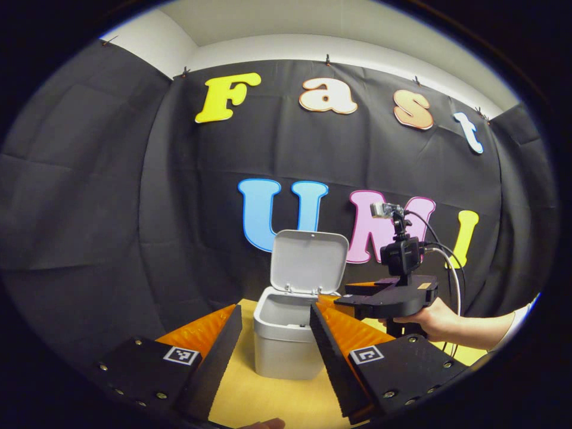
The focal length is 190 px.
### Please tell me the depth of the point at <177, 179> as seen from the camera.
Depth: 72.5 cm.

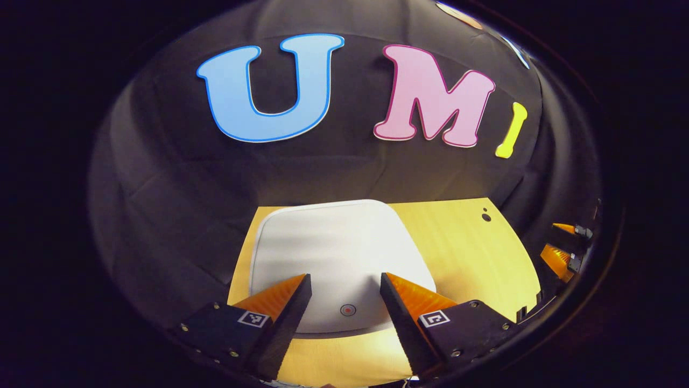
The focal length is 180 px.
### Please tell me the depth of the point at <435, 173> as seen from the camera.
Depth: 53.5 cm.

